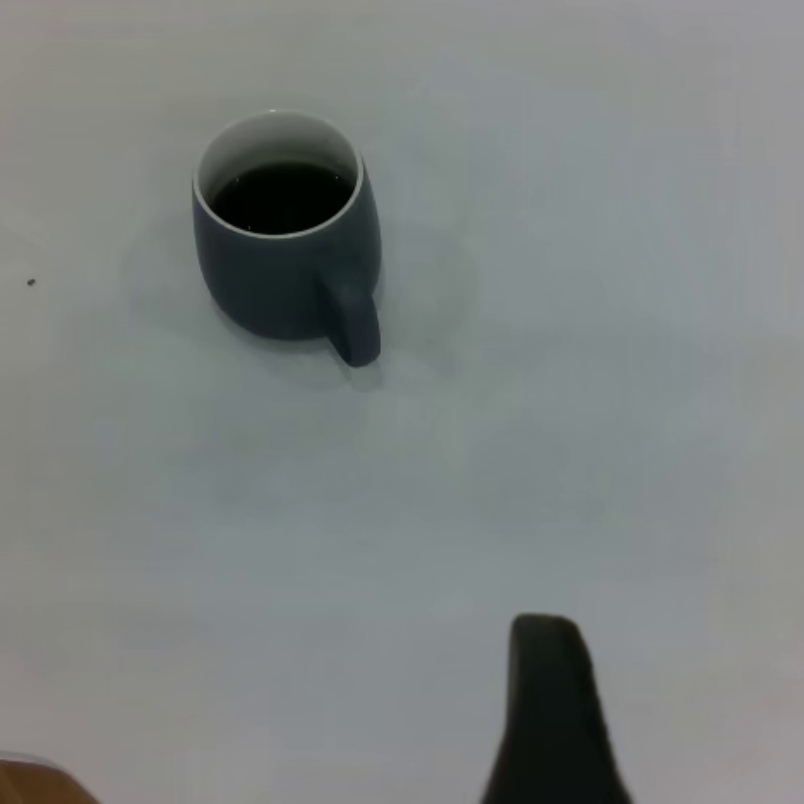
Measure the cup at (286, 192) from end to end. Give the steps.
Physical size ≈ 11.5 cm
Edges: (286, 112), (286, 338)
Size in pixels = 338 - 112 = 226 px
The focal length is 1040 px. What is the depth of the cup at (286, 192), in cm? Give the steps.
Distance = focal length * physical size / size in pixels = 1040 * 11.5 / 226 = 52.9 cm
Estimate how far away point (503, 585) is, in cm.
48.8
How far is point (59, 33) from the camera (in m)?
0.67
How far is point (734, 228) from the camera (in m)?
0.59
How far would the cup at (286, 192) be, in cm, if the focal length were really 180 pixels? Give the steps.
Distance = focal length * physical size / size in pixels = 180 * 11.5 / 226 = 9.2 cm
